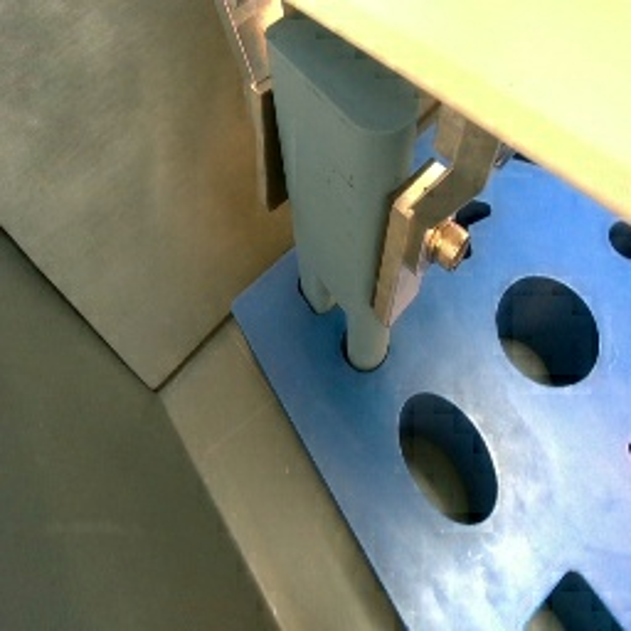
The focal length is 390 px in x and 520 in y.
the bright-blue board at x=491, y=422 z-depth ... 16.0 cm
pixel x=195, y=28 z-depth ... 22.8 cm
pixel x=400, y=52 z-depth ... 6.9 cm
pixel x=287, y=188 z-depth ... 14.7 cm
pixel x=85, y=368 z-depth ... 19.9 cm
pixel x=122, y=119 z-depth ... 21.8 cm
